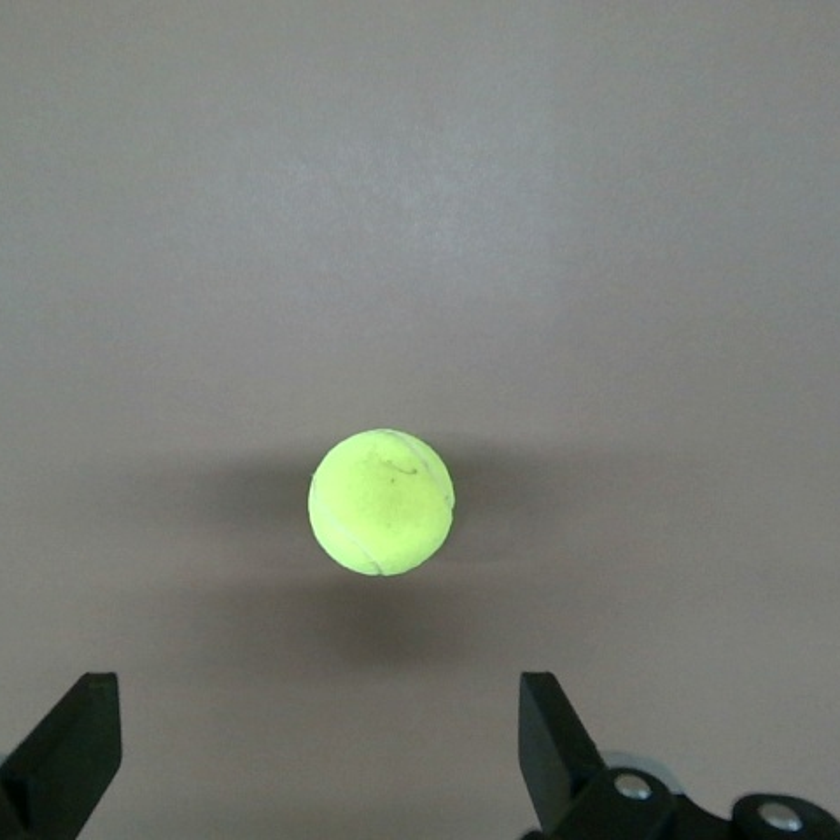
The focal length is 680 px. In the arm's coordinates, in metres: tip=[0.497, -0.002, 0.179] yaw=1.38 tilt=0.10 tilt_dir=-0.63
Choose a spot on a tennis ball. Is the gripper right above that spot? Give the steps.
Tennis ball: at (380, 494)
Going straight down, the gripper lands at: (353, 515)
Offset right in the picture ≈ 0.012 m
Offset up in the picture ≈ 0.010 m
Picture right, in the arm's axes = (cos(yaw), sin(yaw)) = (cos(1.38), sin(1.38)) = (0.190, 0.982)
Picture up, in the arm's axes = (-sin(yaw), cos(yaw)) = (-0.982, 0.190)
Move = offset right × picture right + offset up × picture up = 0.012 × (0.190, 0.982) + 0.010 × (-0.982, 0.190) = (-0.008, 0.014) m
Target = tip + move = (0.497, -0.002) + (-0.008, 0.014) = (0.489, 0.012) m
Length of the move = √((-0.008)² + 0.014²) = 0.016 m
Lined up (within 0.02 m)? 0.016 < 0.02, so yes
